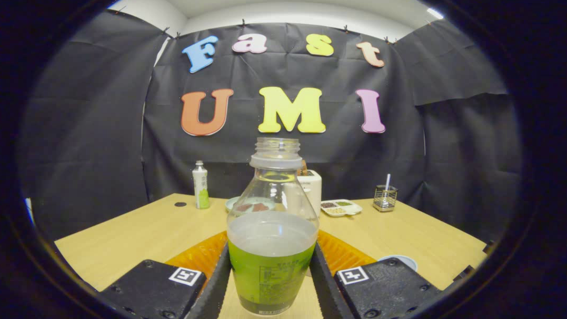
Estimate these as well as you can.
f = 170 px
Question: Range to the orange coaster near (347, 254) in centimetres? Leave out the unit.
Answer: 8.9

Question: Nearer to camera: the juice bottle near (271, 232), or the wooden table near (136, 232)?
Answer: juice bottle

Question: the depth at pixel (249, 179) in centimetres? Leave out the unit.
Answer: 80.2

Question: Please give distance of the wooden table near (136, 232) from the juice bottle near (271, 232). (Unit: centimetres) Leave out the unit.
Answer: 48.5

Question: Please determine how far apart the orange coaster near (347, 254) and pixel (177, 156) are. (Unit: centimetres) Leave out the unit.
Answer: 91.5

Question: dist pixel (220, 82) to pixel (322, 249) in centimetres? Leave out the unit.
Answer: 100.0

